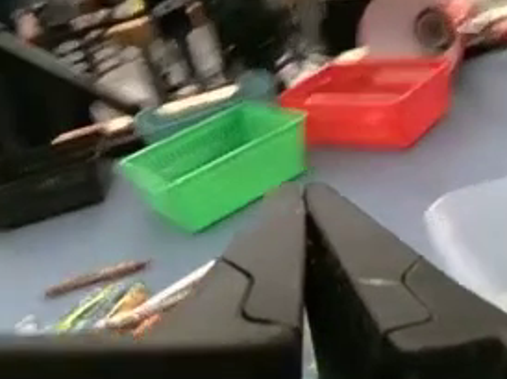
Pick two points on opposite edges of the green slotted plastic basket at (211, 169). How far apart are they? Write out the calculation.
True size ≈ 15.7 cm
Edges: (148, 202), (302, 125)
Size in pixels = √((302 − 148)² + (202 − 125)²) = 172 px
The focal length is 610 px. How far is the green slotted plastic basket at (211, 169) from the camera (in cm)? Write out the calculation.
Depth = focal length × true size ÷ size in pixels = 610 × 15.7 ÷ 172 = 55.7 cm
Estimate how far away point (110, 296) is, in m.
0.454
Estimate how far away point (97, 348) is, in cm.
3.6
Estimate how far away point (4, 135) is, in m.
0.783
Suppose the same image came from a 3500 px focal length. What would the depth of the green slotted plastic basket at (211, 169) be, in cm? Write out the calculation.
Depth = focal length × true size ÷ size in pixels = 3500 × 15.7 ÷ 172 = 319.5 cm
